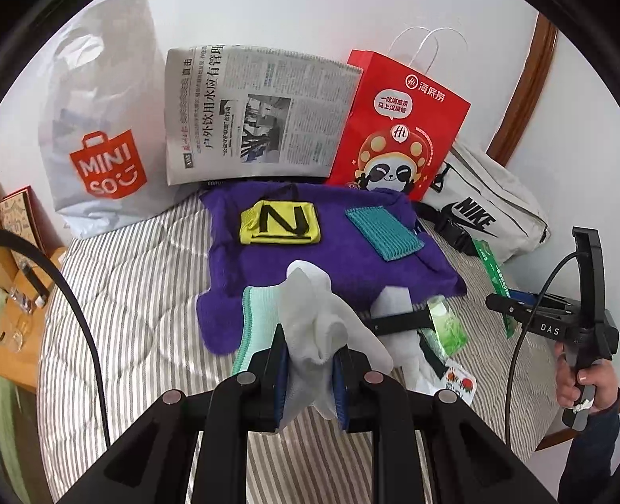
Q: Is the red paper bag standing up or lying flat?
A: Propped upright, leaning slightly
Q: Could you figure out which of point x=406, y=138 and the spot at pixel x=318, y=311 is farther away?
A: point x=406, y=138
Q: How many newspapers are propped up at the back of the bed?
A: There is one newspaper.
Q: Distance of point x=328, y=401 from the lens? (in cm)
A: 10.1
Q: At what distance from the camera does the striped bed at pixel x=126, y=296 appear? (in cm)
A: 22.1
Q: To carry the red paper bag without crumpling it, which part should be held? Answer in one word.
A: Handles
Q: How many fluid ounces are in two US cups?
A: Two US cups hold 16 fluid ounces.
